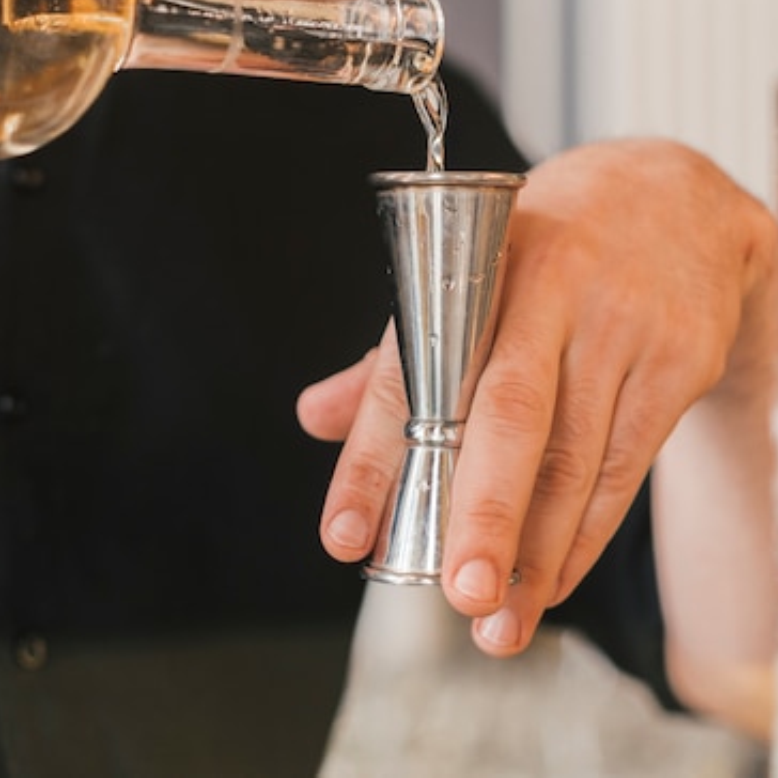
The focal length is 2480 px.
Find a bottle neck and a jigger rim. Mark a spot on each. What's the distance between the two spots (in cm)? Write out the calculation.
Bottle neck: pixel (285, 24), depth ≈ 65.1 cm
Jigger rim: pixel (447, 178), depth ≈ 64.0 cm
Difference across the image ≈ 5.8 cm
Depth difference = 65.1 − 64.0 = 1.1 cm
Distance = √(difference across the image² + depth difference²) = √(5.8² + 1.1²) = 5.9 cm
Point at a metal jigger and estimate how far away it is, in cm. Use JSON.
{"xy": [437, 343], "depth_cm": 66.3}
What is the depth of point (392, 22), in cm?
65.1
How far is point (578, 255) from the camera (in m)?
0.730
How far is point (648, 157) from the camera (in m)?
0.829
